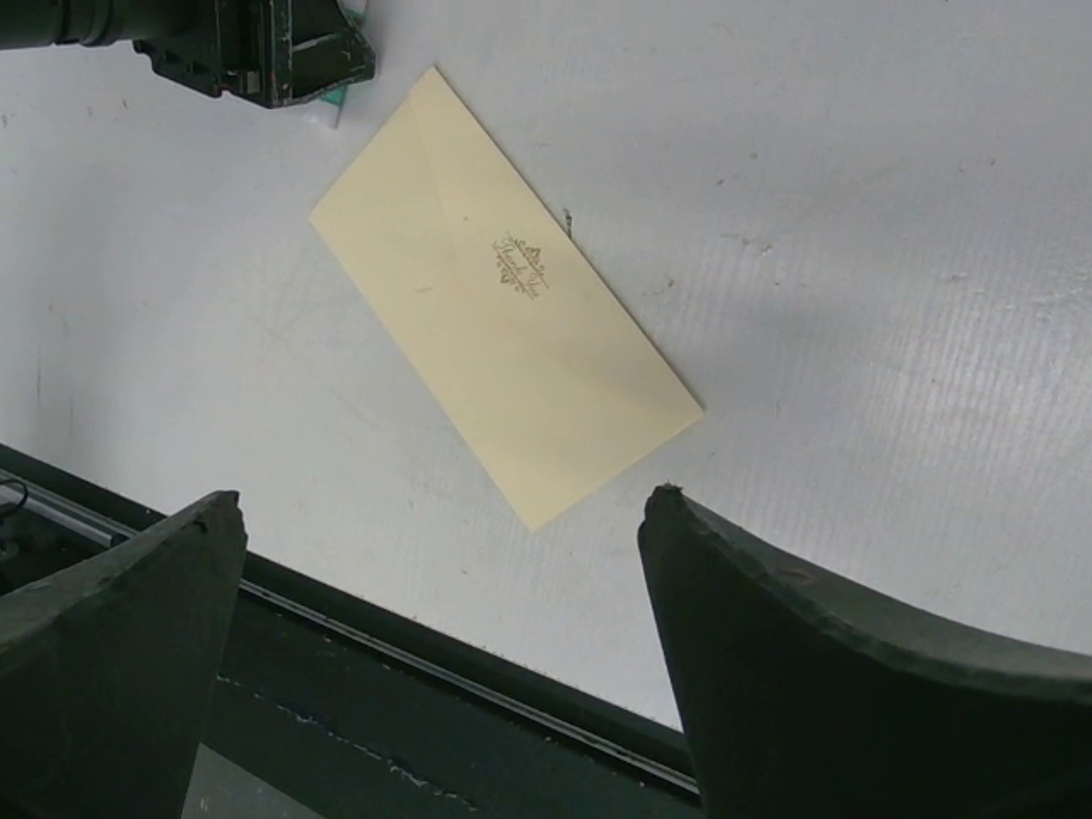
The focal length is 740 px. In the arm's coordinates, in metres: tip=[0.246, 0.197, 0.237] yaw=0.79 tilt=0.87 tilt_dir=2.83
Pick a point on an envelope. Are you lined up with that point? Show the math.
Envelope: at (565, 400)
Where the gripper would land if lowered straight down: (669, 398)
Error right in the image ≈ -0.050 m
Error up in the image ≈ -0.003 m
Image right, in the arm's axes = (cos(yaw), sin(yaw)) = (cos(0.79), sin(0.79)) = (0.704, 0.710)
Image up, in the arm's axes = (-sin(yaw), cos(yaw)) = (-0.710, 0.704)
Move = error right × image right + error up × image up = -0.050 × (0.704, 0.710) + (-0.003) × (-0.710, 0.704) = (-0.033, -0.038) m
New position = tip + move = (0.246, 0.197) + (-0.033, -0.038) = (0.213, 0.159) m
Length of the move = √((-0.033)² + (-0.038)²) = 0.050 m
Lined up (within 0.02 m)? 0.050 ≥ 0.02, so no
